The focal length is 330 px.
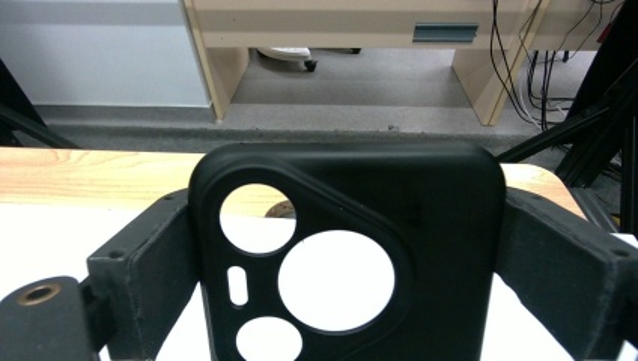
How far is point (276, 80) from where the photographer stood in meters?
1.729

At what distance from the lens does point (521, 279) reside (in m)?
0.082

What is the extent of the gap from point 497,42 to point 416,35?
0.287 meters

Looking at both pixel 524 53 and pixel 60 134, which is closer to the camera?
pixel 524 53

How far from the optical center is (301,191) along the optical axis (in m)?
0.080

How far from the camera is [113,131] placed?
143.3 cm

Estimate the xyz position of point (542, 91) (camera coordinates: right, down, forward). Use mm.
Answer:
(929, -370, 1343)

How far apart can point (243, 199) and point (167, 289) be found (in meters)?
0.223

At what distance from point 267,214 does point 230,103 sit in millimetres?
1410

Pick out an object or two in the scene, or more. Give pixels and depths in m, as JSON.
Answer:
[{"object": "phone case", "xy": [420, 218], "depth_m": 0.083}]

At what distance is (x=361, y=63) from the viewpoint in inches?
72.43

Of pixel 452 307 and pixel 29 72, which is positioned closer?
pixel 452 307

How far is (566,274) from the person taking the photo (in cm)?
6.8

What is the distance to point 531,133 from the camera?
1.361m

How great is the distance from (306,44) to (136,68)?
68.8 cm

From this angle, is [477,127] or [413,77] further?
[413,77]

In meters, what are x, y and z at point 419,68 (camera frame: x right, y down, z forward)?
(0.558, -0.618, 1.800)

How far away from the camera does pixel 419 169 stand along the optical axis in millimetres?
81
